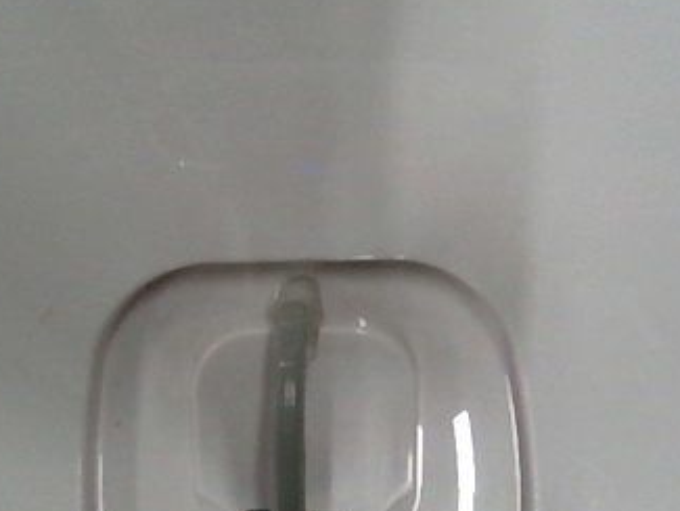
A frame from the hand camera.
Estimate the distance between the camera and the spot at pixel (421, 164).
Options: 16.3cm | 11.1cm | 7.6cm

16.3cm

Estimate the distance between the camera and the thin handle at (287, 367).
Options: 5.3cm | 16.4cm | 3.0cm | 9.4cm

16.4cm

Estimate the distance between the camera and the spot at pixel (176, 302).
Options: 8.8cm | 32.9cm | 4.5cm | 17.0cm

17.0cm

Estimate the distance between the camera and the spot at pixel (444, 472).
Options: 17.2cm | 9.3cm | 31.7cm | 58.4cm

17.2cm

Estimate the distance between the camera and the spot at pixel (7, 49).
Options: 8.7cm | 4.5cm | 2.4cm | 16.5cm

16.5cm

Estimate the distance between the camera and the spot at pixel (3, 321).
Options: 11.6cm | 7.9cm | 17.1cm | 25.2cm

17.1cm

